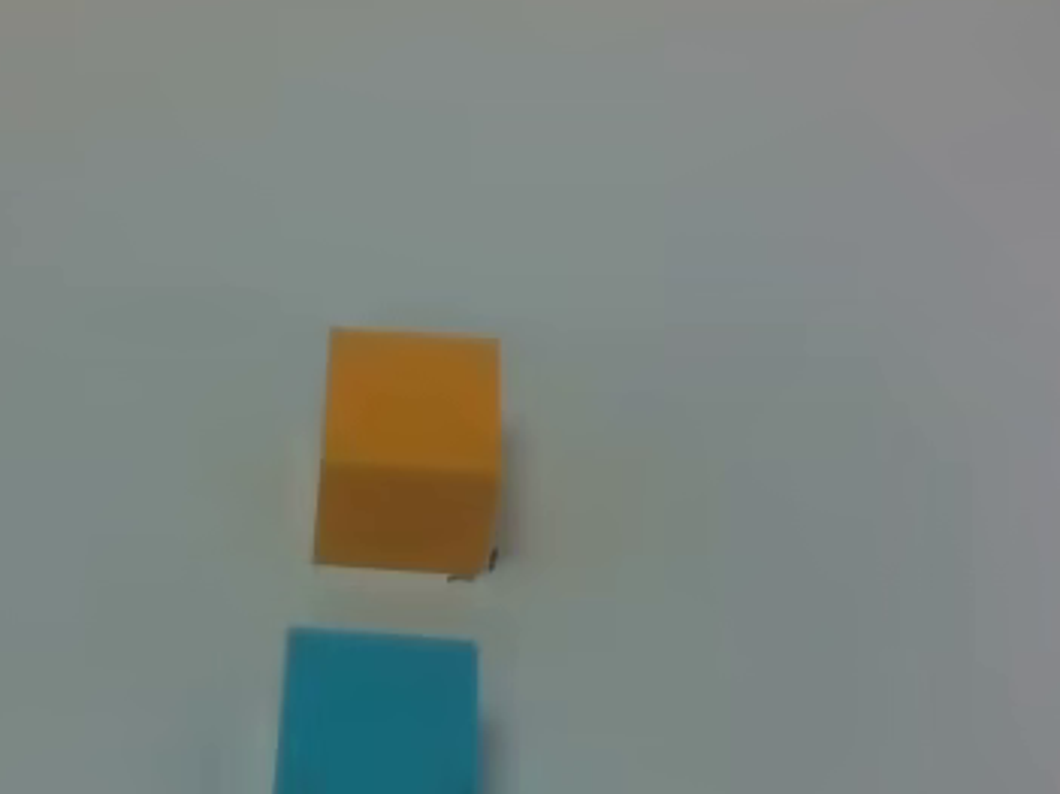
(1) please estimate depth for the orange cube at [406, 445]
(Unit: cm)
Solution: Its depth is about 41.1 centimeters.
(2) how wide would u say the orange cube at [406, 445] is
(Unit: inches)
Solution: My estimate is 1.6 inches.
